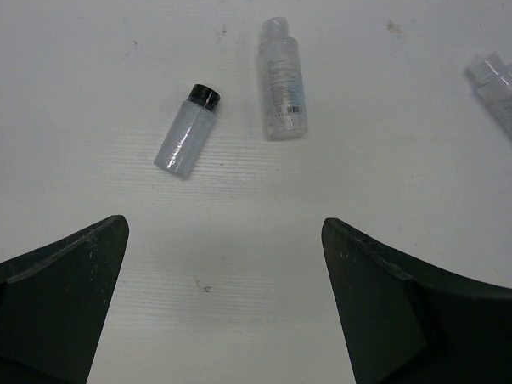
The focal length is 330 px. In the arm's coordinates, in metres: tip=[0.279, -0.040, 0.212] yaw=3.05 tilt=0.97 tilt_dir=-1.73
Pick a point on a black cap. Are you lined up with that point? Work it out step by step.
Black cap: at (205, 97)
Spot straight below the gripper: (211, 218)
Error right in the image ≈ -0.010 m
Error up in the image ≈ 0.117 m
Image right, in the arm's axes = (cos(yaw), sin(yaw)) = (cos(3.05), sin(3.05)) = (-0.996, 0.091)
Image up, in the arm's axes = (-sin(yaw), cos(yaw)) = (-0.091, -0.996)
Move = error right × image right + error up × image up = -0.010 × (-0.996, 0.091) + 0.117 × (-0.091, -0.996) = (-0.001, -0.117) m
Target = tip + move = (0.279, -0.040) + (-0.001, -0.117) = (0.278, -0.157) m
Length of the move = √((-0.001)² + (-0.117)²) = 0.117 m
Lined up (within 0.02 m)? 0.117 ≥ 0.02, so no
